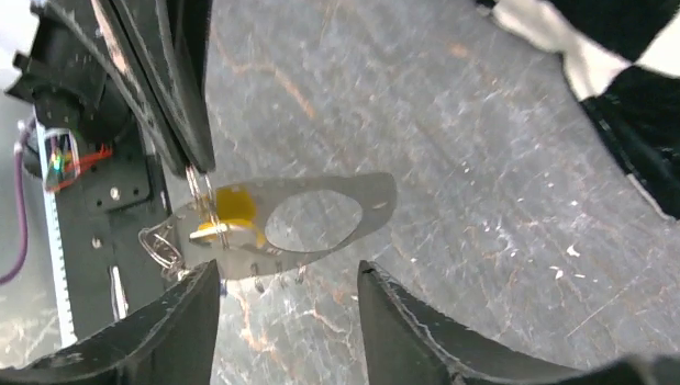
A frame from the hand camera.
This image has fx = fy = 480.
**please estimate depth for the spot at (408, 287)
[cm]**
It's 43.7 cm away.

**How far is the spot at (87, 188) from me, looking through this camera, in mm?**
466 mm from the camera.

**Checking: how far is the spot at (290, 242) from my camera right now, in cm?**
About 45.3 cm.

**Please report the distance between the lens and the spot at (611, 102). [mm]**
It's about 457 mm away.

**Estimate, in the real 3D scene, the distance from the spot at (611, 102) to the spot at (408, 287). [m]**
Roughly 0.249 m in a straight line.

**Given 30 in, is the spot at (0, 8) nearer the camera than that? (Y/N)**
Y

